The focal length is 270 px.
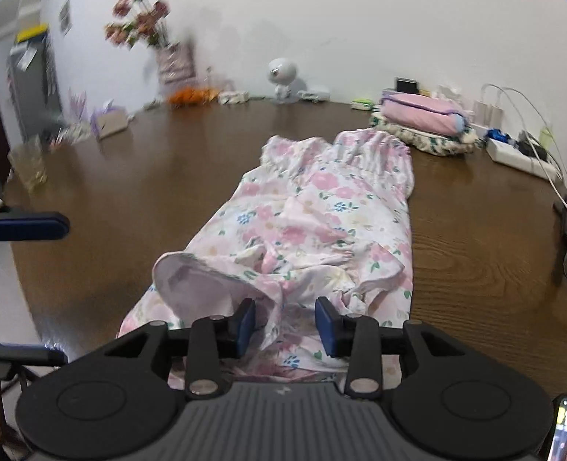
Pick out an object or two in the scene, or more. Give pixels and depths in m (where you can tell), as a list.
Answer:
- brown table (469, 248): 0.201 m
- garment (315, 219)

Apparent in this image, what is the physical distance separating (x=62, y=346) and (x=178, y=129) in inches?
20.31

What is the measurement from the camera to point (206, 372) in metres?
0.060

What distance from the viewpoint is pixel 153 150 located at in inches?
17.62

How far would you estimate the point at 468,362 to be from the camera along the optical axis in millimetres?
55

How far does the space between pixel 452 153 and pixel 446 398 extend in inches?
16.65

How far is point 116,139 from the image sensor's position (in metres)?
0.582

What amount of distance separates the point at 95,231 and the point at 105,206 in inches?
2.18

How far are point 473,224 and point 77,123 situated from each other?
266.0 centimetres

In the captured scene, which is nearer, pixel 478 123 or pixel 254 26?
pixel 478 123

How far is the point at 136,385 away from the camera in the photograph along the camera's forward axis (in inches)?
1.94

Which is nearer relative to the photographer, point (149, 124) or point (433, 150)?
point (433, 150)

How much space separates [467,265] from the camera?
0.186 metres

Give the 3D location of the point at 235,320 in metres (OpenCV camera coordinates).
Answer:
(-0.017, 0.032, 0.095)

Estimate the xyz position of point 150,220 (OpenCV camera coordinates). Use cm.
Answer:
(-13.5, -1.1, 25.8)

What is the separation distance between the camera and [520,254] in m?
0.189

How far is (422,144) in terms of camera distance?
0.375 m

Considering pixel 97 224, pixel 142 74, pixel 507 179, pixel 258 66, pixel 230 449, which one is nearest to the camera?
pixel 230 449
